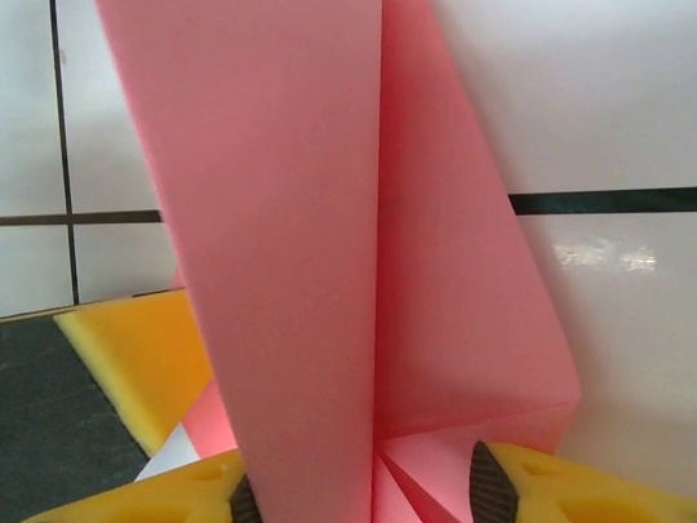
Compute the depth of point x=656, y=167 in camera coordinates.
roughly 8.3 cm
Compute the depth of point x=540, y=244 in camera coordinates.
roughly 9.4 cm
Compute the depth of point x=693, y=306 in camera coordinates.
roughly 8.1 cm
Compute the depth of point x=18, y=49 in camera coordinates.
roughly 19.8 cm
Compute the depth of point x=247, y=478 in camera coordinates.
roughly 7.6 cm
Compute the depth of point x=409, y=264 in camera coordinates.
roughly 10.4 cm
